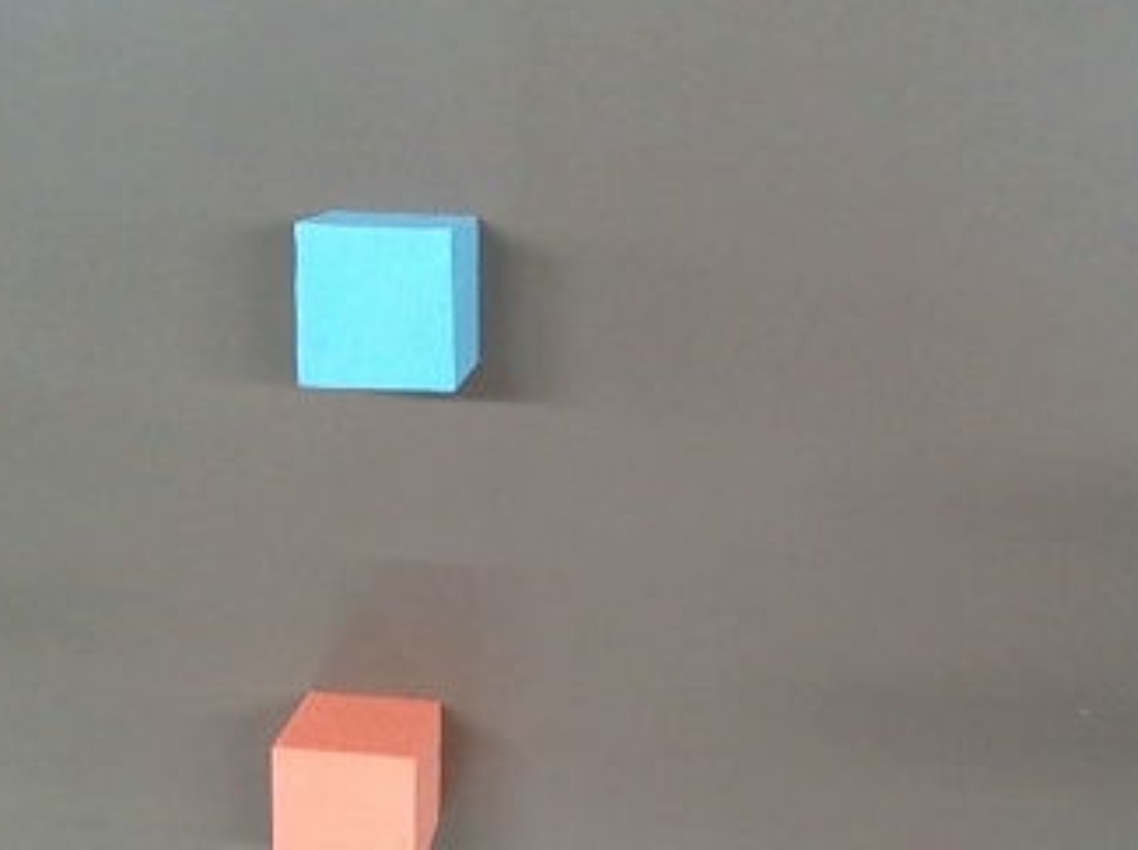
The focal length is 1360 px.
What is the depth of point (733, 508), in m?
0.586
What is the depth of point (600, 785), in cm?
63.0
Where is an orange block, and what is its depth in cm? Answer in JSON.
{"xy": [351, 760], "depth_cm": 56.5}
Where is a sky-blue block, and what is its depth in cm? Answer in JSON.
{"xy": [383, 281], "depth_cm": 49.1}
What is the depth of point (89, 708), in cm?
61.6
